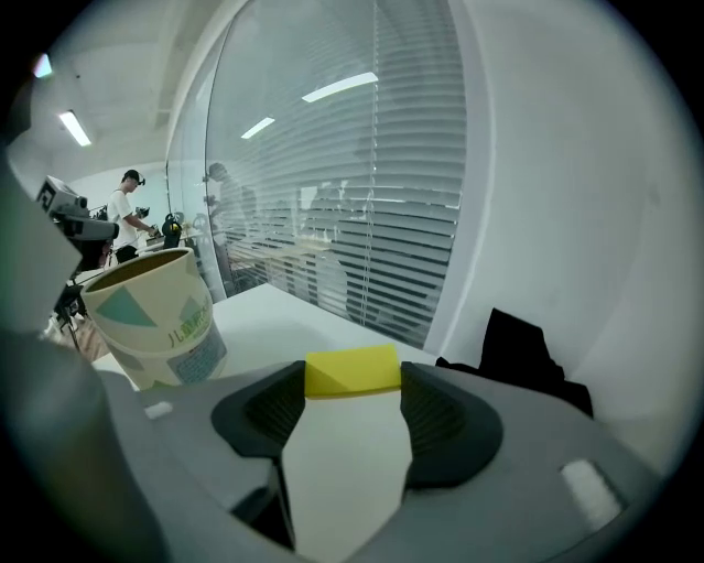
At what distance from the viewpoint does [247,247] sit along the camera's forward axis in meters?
0.605

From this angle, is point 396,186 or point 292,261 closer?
point 396,186

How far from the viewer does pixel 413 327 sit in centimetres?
33.0

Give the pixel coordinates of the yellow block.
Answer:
(353,371)

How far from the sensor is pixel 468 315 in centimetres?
22.0

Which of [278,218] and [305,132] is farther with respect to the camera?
[278,218]

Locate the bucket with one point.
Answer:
(154,318)

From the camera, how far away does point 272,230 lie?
19.51 inches

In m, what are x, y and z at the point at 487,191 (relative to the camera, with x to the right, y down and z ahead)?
(0.173, -0.115, 0.162)

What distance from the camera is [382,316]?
365mm

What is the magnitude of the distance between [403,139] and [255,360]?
45.3cm

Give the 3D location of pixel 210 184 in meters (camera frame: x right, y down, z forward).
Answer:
(-0.716, -0.492, 0.623)

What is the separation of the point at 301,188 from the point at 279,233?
16.1cm

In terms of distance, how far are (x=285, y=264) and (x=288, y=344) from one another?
0.967 ft

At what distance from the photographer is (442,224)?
25.0cm

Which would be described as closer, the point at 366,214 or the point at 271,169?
the point at 366,214

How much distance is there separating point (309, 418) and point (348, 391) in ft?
0.459

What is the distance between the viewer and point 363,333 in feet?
1.072

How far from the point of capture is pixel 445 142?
198 millimetres
